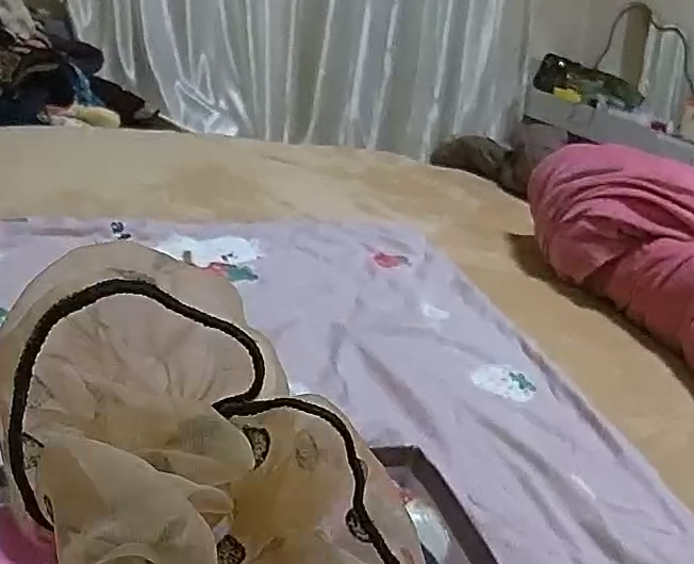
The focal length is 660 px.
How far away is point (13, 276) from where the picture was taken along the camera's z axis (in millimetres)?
634

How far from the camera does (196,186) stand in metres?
1.119

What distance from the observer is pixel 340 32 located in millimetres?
2650

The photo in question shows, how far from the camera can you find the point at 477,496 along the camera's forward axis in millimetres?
482

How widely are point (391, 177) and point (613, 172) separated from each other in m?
0.614

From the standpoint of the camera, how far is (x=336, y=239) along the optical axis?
93.8 centimetres

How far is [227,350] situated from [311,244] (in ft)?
2.631

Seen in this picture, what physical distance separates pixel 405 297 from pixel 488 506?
0.348 metres

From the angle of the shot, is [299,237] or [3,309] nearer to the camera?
[3,309]

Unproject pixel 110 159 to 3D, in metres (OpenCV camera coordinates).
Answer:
(-0.450, -0.251, 1.220)

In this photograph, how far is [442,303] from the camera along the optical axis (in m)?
0.796

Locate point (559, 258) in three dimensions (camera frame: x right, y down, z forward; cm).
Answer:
(33.9, -4.7, 100.7)

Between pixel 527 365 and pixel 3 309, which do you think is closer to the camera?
pixel 3 309

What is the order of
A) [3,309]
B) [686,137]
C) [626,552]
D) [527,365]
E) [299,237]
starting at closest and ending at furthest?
1. [626,552]
2. [3,309]
3. [527,365]
4. [299,237]
5. [686,137]

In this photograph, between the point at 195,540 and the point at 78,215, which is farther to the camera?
the point at 78,215

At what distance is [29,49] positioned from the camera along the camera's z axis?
64.38 inches

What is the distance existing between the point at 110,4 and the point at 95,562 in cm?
252.0

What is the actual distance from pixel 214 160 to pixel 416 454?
0.989m

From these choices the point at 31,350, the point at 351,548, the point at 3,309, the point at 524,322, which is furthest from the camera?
the point at 524,322

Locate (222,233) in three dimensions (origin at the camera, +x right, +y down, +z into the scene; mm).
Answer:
(-164, -65, 870)

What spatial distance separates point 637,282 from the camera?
2.967ft

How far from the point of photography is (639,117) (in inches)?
113.47

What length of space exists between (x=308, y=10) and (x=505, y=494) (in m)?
2.439
